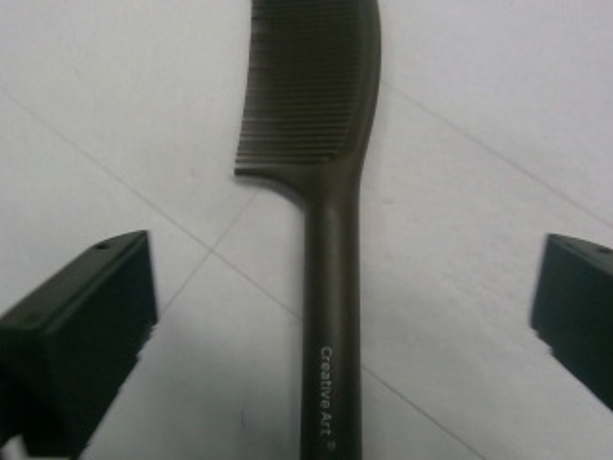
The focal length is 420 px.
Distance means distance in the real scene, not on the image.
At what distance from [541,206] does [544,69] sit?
0.055 m

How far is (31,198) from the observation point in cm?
15.9

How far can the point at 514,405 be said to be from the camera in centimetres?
14.0

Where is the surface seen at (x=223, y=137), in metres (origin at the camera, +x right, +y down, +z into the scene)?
(-0.032, -0.036, 0.162)

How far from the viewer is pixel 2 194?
160 mm

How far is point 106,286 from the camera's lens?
7.5 centimetres

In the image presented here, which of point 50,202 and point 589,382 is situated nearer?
point 589,382

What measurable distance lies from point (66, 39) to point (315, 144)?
116 mm

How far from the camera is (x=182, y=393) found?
14.4cm

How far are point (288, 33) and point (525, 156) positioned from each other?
0.339 feet

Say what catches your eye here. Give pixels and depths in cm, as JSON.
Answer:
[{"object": "dark comb", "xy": [330, 192], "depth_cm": 14.5}]

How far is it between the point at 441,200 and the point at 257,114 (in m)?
0.076

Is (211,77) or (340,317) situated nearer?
(340,317)

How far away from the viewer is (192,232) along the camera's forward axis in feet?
0.508

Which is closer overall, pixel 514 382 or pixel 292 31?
pixel 514 382

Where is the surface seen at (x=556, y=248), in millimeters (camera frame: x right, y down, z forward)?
(51, 4, 85)

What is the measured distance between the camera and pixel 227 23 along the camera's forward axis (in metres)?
0.171

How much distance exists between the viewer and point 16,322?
0.060m
